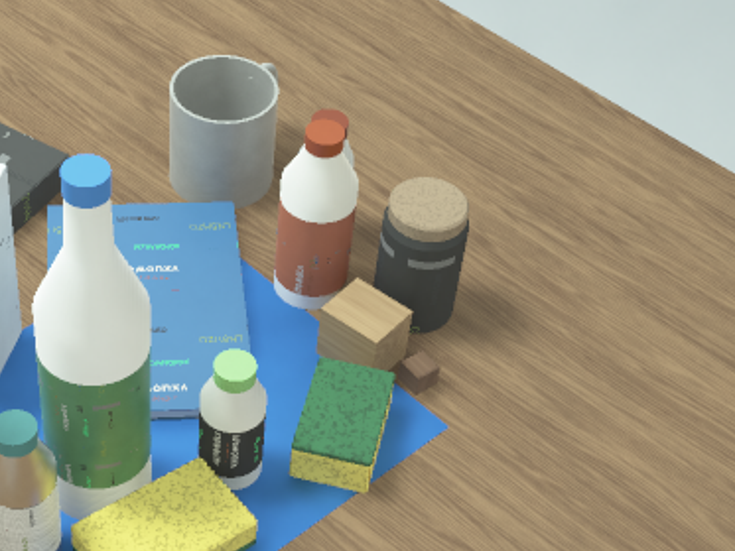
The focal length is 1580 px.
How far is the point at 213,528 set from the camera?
3.592 feet

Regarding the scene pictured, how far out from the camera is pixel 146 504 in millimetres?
1103

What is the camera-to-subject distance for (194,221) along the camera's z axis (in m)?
1.338

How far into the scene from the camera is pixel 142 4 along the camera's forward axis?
1570 millimetres

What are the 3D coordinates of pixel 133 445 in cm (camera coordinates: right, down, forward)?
(-16.1, 11.7, 107.9)

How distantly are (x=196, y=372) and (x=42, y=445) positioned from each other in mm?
210

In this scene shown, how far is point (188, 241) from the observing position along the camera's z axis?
1320 mm

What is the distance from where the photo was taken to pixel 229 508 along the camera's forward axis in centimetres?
110.8

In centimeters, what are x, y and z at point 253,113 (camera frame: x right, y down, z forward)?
(-10.1, -14.2, 139.8)

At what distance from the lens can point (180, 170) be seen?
4.454 feet

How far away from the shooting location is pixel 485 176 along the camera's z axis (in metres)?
1.435
